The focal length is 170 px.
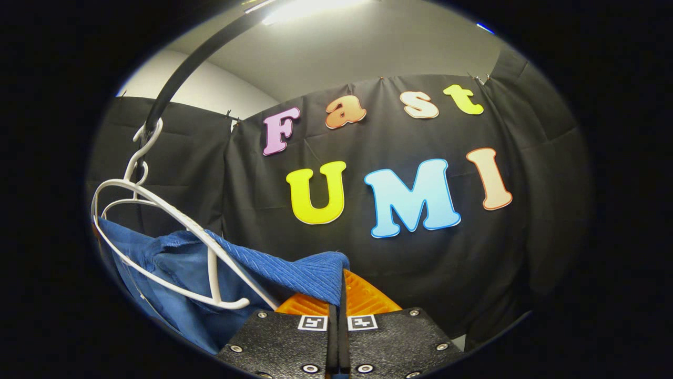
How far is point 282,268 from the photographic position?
4.32 inches

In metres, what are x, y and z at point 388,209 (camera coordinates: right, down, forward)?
(0.211, 0.073, 0.661)

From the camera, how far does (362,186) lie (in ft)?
2.417

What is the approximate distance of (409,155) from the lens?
0.681 meters

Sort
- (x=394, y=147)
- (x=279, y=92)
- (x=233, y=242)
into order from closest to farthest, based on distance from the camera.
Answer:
(x=394, y=147) → (x=233, y=242) → (x=279, y=92)

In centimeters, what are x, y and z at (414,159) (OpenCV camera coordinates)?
(33.6, -16.8, 66.7)

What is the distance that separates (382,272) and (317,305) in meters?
0.614

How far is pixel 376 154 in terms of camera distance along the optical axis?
74.3 cm

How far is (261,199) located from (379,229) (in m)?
0.684

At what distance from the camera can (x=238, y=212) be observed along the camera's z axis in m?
0.899

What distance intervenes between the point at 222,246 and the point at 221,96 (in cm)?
230.5

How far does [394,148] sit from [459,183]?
1.128 feet

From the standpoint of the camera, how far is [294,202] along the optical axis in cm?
84.5

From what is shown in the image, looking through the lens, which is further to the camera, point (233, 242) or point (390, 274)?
point (233, 242)

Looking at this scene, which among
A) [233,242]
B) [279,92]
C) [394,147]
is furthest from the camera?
[279,92]

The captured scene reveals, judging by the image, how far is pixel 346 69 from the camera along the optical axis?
2081 millimetres

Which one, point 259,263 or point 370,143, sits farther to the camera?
point 370,143

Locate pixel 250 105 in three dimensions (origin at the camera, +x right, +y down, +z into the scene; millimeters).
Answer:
(-1274, -1465, 1905)

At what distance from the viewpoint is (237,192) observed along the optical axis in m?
0.929

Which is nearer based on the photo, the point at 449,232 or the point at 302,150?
the point at 449,232

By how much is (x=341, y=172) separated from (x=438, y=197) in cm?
45.7

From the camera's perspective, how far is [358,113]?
83.0 centimetres

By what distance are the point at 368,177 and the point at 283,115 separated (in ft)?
2.623
